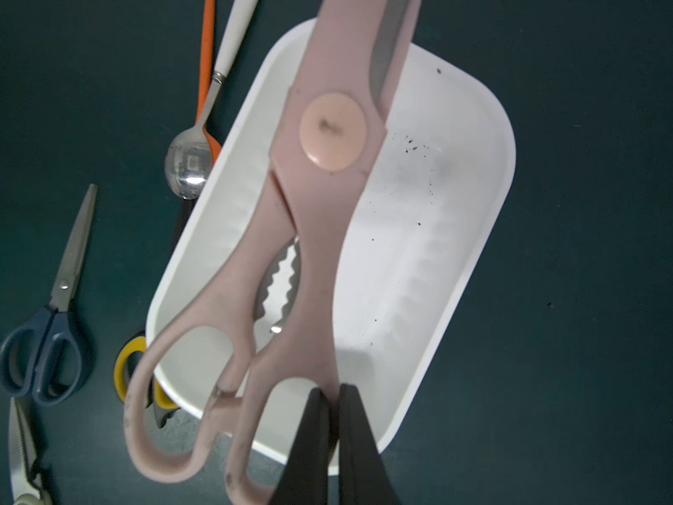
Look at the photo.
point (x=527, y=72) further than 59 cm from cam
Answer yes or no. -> no
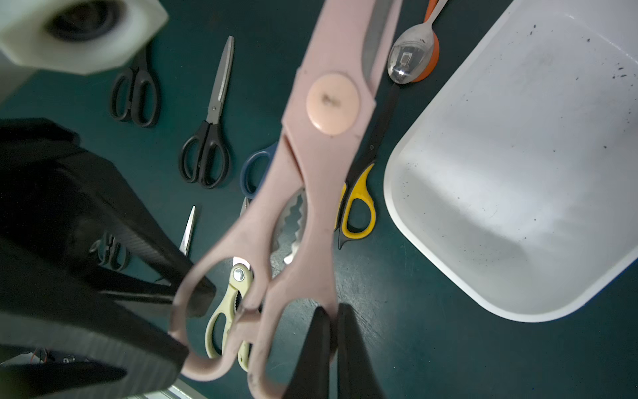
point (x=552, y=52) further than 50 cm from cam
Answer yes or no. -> no
